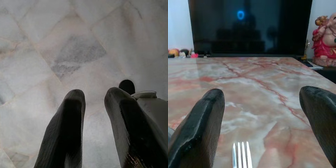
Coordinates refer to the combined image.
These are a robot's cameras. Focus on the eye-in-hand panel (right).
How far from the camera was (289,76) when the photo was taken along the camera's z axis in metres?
0.511

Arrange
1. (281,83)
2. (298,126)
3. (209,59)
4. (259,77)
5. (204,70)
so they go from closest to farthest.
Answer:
(298,126) → (281,83) → (259,77) → (204,70) → (209,59)

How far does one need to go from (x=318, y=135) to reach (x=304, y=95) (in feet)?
0.089

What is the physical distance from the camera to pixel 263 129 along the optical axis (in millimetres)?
249

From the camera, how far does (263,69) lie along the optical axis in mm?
588

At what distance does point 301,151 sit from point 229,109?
0.161 m

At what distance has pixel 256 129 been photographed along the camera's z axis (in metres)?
0.249

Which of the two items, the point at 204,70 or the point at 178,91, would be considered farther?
the point at 204,70

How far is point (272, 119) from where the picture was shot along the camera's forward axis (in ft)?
0.903

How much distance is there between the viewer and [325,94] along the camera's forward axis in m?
0.079

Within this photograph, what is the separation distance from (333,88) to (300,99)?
0.366m

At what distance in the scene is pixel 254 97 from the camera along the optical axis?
0.362 metres

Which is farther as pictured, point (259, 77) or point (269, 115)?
point (259, 77)

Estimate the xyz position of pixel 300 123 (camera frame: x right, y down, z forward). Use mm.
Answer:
(88, 72, 266)

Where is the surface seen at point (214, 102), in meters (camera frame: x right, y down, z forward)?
(-0.020, 0.010, 0.076)

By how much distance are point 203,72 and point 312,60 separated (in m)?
1.138

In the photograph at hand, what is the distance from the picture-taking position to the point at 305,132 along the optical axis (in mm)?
244
